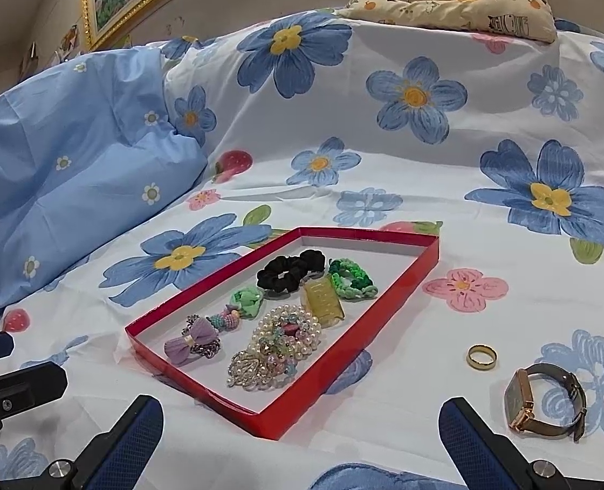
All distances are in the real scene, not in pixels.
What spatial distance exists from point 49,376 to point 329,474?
13.9cm

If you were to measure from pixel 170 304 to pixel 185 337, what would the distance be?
3.14 inches

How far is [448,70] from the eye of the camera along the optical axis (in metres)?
0.507

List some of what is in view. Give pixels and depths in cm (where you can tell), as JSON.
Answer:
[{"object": "watch", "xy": [542, 401], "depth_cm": 15.6}, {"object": "red tray", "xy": [275, 420], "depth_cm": 17.0}, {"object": "ring", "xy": [482, 356]}]

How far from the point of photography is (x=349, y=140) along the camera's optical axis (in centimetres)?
63.1

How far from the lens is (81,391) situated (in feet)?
0.586

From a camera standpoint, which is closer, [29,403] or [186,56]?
[29,403]

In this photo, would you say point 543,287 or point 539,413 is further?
point 543,287

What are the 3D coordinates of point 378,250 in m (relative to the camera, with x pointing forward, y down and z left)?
(0.408, 0.006, -0.095)

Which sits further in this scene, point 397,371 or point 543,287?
point 543,287

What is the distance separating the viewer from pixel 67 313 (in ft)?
1.257

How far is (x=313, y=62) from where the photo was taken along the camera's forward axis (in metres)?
0.602

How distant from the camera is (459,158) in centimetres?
53.1

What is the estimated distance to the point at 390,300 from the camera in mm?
268

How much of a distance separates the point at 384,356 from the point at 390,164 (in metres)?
0.434

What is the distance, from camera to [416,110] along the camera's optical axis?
0.545m

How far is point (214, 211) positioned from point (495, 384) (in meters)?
0.580

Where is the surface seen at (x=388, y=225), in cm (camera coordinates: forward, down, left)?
(45.8, -3.0, -12.0)
